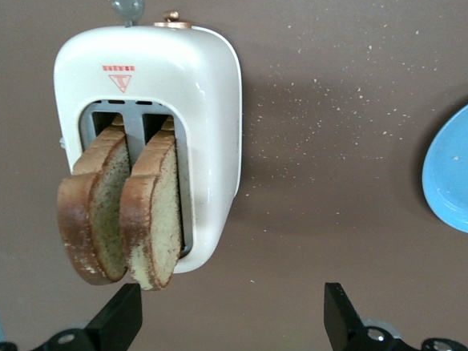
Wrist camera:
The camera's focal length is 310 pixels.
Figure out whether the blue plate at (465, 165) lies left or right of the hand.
right
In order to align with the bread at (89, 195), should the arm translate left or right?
left
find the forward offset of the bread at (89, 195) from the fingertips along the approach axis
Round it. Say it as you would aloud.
four centimetres
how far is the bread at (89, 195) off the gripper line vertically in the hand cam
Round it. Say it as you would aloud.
four centimetres up
